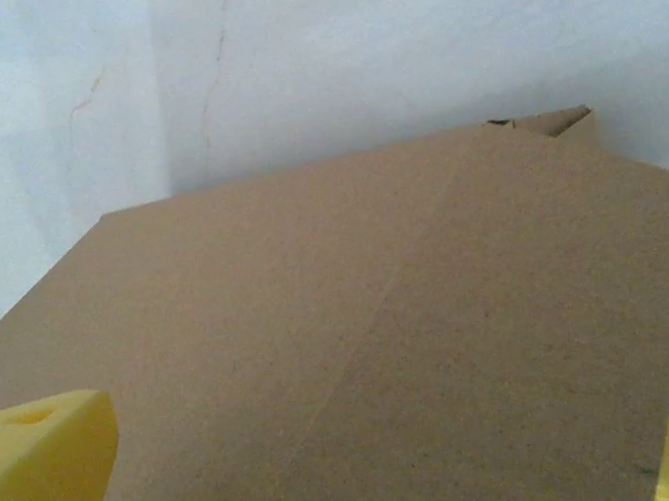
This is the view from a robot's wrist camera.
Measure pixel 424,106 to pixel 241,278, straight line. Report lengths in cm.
12.3 cm
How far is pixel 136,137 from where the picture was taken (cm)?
36.3 cm
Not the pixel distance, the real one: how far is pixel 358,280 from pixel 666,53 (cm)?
13.6 cm
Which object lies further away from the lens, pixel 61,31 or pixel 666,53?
Pixel 61,31
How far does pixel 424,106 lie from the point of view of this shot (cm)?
22.9 cm
